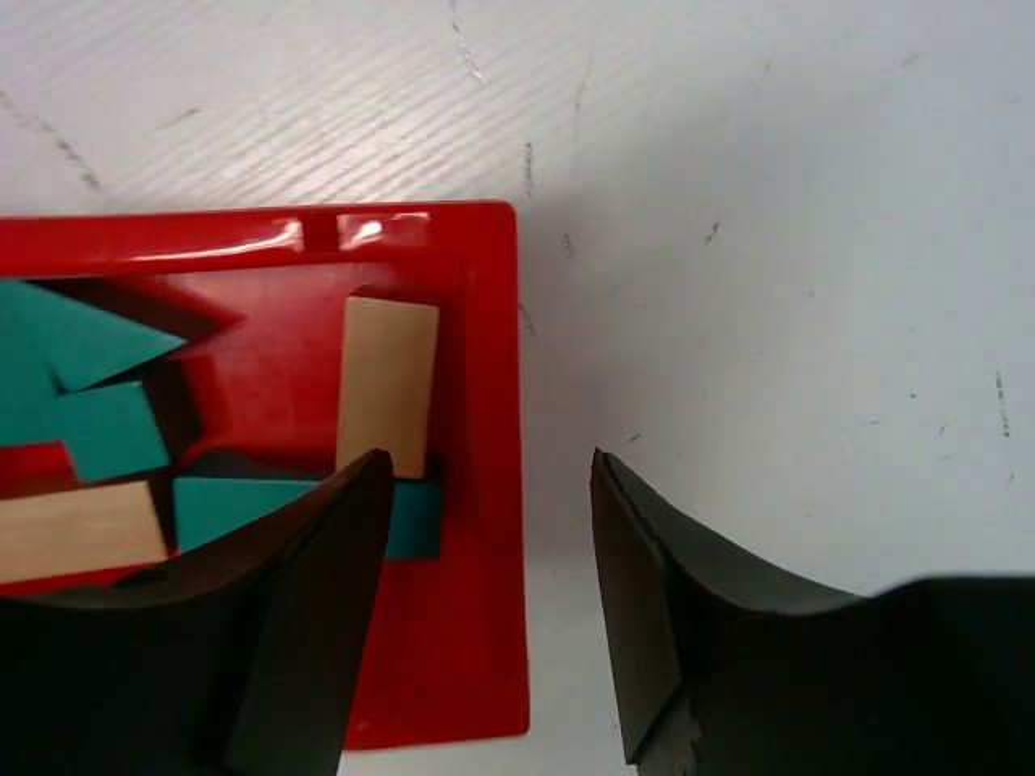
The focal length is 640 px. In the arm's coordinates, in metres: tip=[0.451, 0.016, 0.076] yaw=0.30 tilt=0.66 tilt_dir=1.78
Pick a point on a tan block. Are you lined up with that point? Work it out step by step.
Tan block: pixel (390, 335)
Where the gripper would land if it went straight down: (489, 444)
Gap right in the image ~ -0.026 m
Gap up in the image ~ 0.027 m
Image right, in the arm's axes = (cos(yaw), sin(yaw)) = (cos(0.30), sin(0.30)) = (0.955, 0.296)
Image up, in the arm's axes = (-sin(yaw), cos(yaw)) = (-0.296, 0.955)
Move = gap right * image right + gap up * image up = -0.026 * (0.955, 0.296) + 0.027 * (-0.296, 0.955) = (-0.033, 0.018) m
Goal = tip + move = (0.451, 0.016) + (-0.033, 0.018) = (0.418, 0.034) m
Distance to move = sqrt((-0.033)**2 + 0.018**2) = 0.038 m
Lined up (within 0.02 m)? 0.038 >= 0.02, so no
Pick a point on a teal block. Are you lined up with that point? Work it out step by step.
Teal block: pixel (88, 343)
Where the gripper would land if it went straight down: (489, 444)
Gap right in the image ~ -0.103 m
Gap up in the image ~ 0.026 m
Image right, in the arm's axes = (cos(yaw), sin(yaw)) = (cos(0.30), sin(0.30)) = (0.955, 0.296)
Image up, in the arm's axes = (-sin(yaw), cos(yaw)) = (-0.296, 0.955)
Move = gap right * image right + gap up * image up = -0.103 * (0.955, 0.296) + 0.026 * (-0.296, 0.955) = (-0.106, -0.006) m
Goal = tip + move = (0.451, 0.016) + (-0.106, -0.006) = (0.345, 0.010) m
Distance to move = sqrt((-0.106)**2 + (-0.006)**2) = 0.106 m
Lined up (within 0.02 m)? 0.106 >= 0.02, so no
